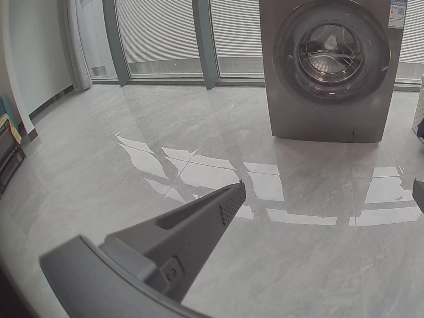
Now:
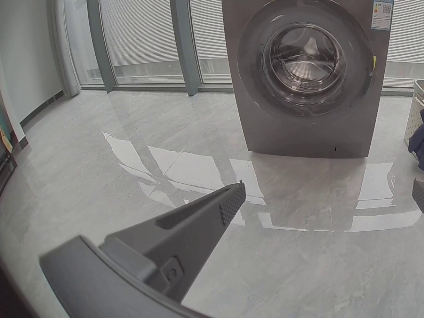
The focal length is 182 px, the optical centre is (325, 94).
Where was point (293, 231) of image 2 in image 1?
[319, 204]
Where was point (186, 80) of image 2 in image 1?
[205, 74]
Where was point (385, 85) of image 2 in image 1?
[396, 80]
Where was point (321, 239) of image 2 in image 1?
[345, 210]
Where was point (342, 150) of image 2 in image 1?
[358, 134]
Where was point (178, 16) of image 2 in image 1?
[199, 12]
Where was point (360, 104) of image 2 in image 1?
[376, 92]
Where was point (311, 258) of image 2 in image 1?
[337, 226]
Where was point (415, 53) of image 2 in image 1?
[422, 51]
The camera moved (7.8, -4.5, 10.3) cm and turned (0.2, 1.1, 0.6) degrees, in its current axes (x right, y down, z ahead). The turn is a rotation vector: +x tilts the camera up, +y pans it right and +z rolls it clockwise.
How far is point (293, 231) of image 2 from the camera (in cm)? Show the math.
Match in image 1: (319, 204)
Lens distortion: too large to triangulate
Estimated depth ≈ 51.8 cm
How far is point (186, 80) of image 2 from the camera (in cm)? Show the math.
Match in image 1: (205, 74)
Lens distortion: too large to triangulate
Estimated depth ≈ 130.4 cm
